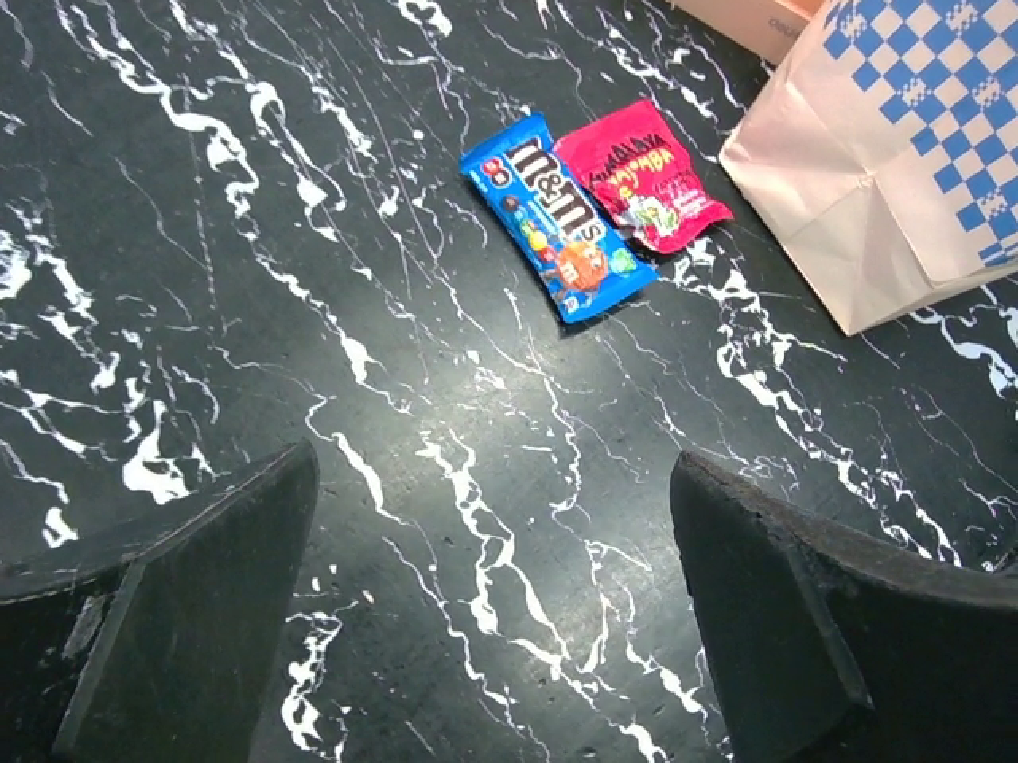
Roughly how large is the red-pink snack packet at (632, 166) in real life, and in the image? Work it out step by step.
Actual span ≈ 10.5 cm
Opposite edges: (598, 119), (688, 244)
Apparent span = √((688 − 598)² + (244 − 119)²) = 154 px
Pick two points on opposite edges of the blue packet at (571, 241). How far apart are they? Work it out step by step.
Actual span ≈ 13.3 cm
Opposite edges: (498, 134), (615, 305)
Apparent span = √((615 − 498)² + (305 − 134)²) = 207 px
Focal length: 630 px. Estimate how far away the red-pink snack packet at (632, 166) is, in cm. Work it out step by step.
Distance from the camera = focal length × actual span ÷ apparent span = 630 × 10.5 ÷ 154 = 43.0 cm
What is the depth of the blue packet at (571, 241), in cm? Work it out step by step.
Distance from the camera = focal length × actual span ÷ apparent span = 630 × 13.3 ÷ 207 = 40.5 cm
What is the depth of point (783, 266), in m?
0.419
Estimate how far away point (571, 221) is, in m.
0.380
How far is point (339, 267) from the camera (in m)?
0.375
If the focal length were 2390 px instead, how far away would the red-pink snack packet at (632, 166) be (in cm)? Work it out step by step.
Distance from the camera = focal length × actual span ÷ apparent span = 2390 × 10.5 ÷ 154 = 163.0 cm
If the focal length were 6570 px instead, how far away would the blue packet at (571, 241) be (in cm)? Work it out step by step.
Distance from the camera = focal length × actual span ÷ apparent span = 6570 × 13.3 ÷ 207 = 422.1 cm
